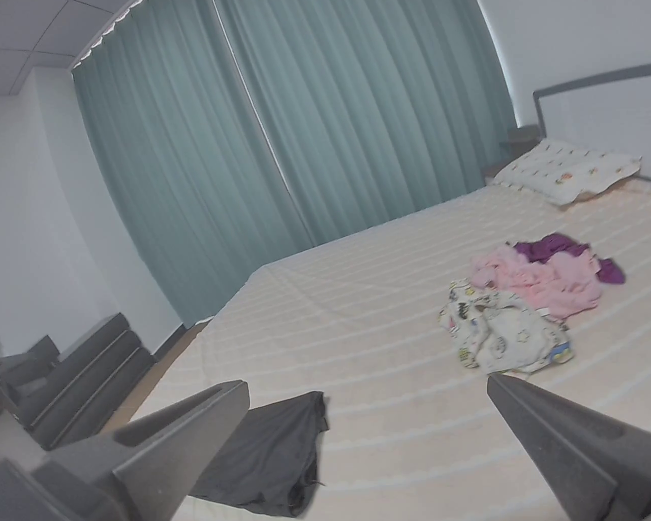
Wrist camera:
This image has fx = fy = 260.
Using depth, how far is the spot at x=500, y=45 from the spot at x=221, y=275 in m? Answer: Around 2.74 metres
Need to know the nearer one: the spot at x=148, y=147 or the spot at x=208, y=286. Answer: The spot at x=148, y=147
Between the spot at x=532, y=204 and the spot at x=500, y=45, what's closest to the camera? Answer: The spot at x=532, y=204
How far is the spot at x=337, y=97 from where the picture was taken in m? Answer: Around 1.55 metres
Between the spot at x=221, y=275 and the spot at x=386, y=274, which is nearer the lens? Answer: The spot at x=386, y=274
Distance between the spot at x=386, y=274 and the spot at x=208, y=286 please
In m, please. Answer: Around 1.90 metres
